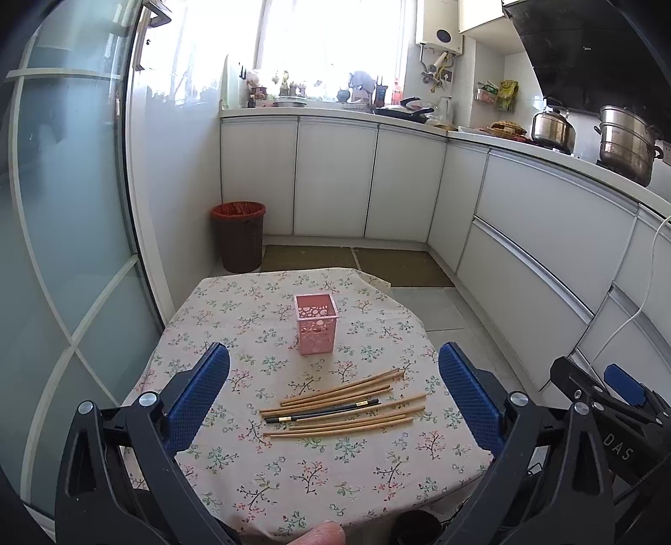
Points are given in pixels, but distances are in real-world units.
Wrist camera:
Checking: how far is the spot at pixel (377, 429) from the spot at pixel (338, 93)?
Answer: 1.935 m
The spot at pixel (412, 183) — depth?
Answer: 1.330 m
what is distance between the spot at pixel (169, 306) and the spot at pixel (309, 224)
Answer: 0.967 m
